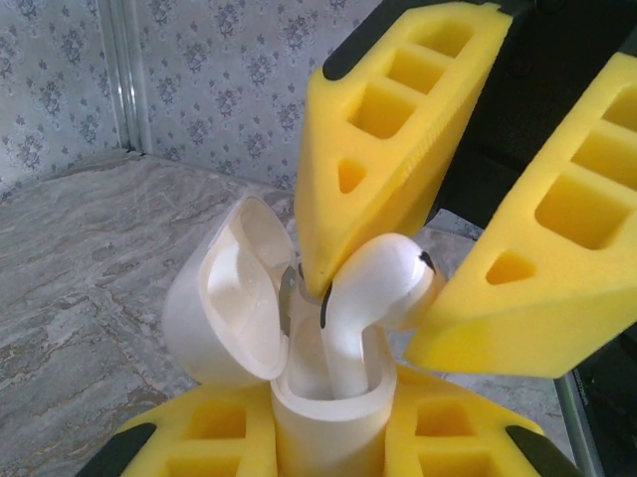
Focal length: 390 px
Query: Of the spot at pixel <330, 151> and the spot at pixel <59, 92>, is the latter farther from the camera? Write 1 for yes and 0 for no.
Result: 1
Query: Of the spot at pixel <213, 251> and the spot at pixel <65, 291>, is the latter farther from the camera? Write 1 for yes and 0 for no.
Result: 1
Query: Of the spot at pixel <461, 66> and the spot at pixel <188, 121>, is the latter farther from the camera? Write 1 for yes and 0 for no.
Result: 1
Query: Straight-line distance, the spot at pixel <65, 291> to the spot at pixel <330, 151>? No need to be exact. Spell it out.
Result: forty-three centimetres
